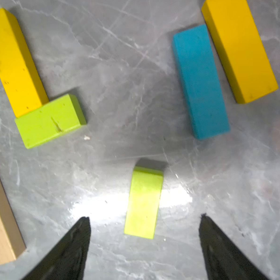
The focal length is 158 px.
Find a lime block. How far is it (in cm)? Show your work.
Pixel: (143, 203)
Edge pixels: (138, 236), (149, 169)
Size in pixels = sqrt((149 - 138)^2 + (236 - 169)^2) = 68 px
Actual size: about 6.2 cm
Depth = focal length * actual size / size in pixels = 158 * 6.2 / 68 = 14.4 cm
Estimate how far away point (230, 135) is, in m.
0.154
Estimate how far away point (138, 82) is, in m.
0.156
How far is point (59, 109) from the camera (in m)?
0.149
